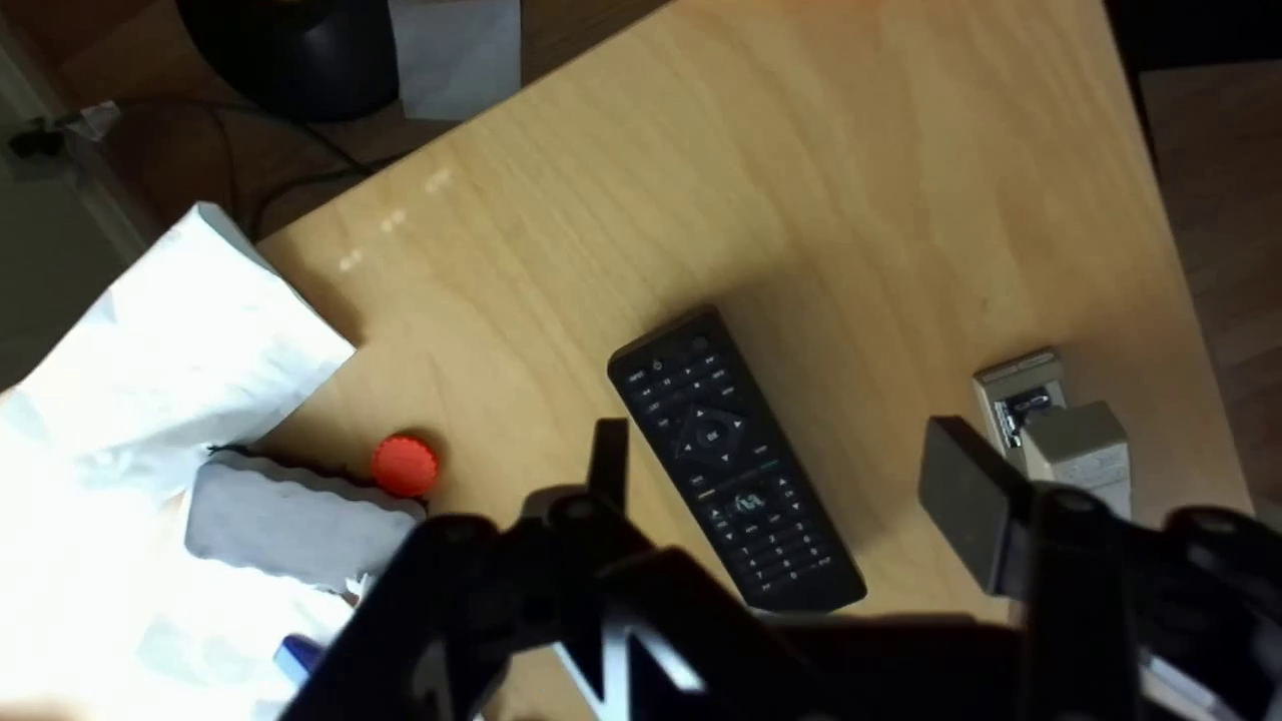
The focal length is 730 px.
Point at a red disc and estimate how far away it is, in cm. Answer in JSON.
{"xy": [405, 466], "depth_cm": 35.5}
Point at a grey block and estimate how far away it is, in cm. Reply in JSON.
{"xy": [295, 520], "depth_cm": 34.9}
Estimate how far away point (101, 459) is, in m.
0.358
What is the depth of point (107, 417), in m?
0.354
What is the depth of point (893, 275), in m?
0.321
